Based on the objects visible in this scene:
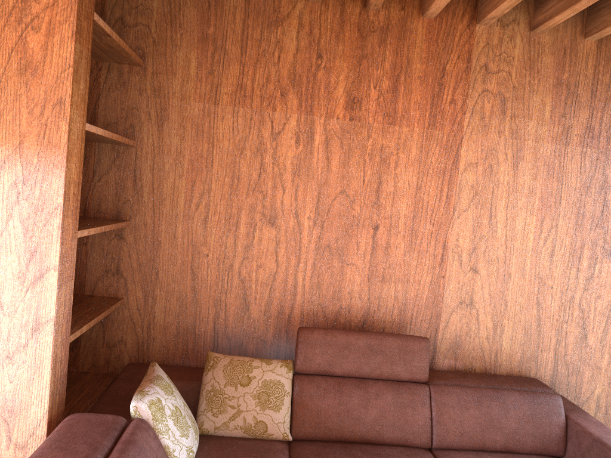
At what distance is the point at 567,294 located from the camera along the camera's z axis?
2.75 meters

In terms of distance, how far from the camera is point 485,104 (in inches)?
104

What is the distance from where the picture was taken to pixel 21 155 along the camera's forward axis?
1683mm

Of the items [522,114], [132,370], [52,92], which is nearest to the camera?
[52,92]

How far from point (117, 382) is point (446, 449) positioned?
1480 millimetres

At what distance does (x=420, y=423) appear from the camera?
236 cm

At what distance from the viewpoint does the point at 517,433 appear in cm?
239

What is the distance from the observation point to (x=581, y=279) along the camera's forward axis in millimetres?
2751

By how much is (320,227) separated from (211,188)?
566 millimetres

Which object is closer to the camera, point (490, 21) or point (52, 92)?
point (52, 92)

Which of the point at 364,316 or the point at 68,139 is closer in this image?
the point at 68,139

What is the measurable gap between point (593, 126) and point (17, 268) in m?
2.66

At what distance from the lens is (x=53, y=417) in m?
1.80

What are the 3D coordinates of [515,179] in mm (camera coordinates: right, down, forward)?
(1019, -268, 2681)

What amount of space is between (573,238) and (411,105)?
1.09 metres

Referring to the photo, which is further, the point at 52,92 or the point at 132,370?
the point at 132,370

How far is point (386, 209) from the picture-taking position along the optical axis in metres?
2.64

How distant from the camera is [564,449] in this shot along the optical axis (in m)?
2.40

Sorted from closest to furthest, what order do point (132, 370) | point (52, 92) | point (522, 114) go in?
point (52, 92) → point (132, 370) → point (522, 114)

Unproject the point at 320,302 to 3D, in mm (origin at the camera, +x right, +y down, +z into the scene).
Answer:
(33, 354, 2650)

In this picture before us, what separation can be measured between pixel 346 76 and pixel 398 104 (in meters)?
0.29

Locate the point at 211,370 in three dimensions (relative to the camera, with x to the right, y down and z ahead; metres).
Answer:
(-0.46, 0.62, 2.35)

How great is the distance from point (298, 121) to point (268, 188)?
357 mm
